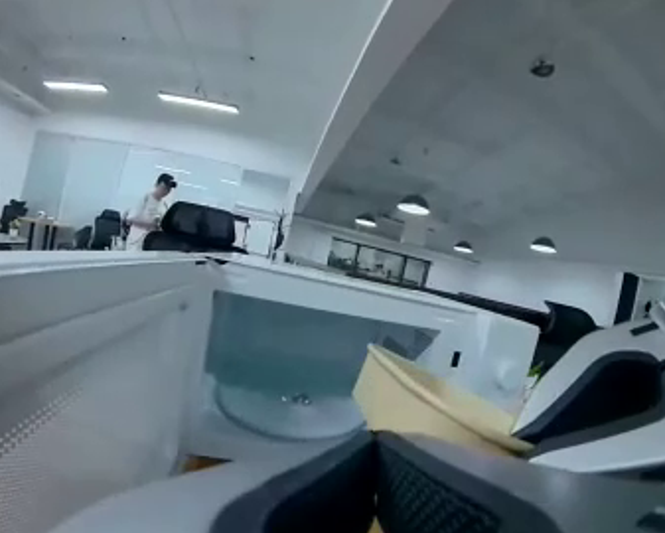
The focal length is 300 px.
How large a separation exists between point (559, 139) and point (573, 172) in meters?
1.023

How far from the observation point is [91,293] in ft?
0.364

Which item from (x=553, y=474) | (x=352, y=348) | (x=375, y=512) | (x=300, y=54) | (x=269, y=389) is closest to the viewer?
(x=553, y=474)

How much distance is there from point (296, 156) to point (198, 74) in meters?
2.199

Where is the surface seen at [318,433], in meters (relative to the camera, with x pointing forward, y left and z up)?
(0.353, 0.021, -0.216)

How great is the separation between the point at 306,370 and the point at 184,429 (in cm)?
25.4

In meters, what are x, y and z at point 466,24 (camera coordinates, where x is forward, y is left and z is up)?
(2.169, -1.169, 2.268)

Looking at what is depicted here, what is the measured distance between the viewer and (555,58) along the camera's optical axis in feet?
6.847

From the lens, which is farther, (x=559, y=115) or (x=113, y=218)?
(x=113, y=218)

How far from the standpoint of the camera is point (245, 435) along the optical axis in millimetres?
324

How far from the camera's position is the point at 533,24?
1.853 metres

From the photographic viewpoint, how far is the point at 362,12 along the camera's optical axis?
261.0 centimetres

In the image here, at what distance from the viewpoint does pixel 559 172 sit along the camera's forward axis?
3.961 m

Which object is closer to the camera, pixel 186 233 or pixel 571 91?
pixel 186 233

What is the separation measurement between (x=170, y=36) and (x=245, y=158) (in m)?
2.272

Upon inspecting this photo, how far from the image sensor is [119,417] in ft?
0.521

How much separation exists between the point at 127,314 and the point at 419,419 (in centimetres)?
16.8

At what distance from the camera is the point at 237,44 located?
3.532 m

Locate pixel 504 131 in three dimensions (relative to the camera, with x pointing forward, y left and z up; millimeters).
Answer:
(3566, -2344, 1933)

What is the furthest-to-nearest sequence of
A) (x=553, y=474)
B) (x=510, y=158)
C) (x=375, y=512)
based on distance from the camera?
(x=510, y=158) → (x=375, y=512) → (x=553, y=474)

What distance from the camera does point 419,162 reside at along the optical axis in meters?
5.296

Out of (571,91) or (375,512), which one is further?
(571,91)

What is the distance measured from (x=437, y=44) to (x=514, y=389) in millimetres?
3380
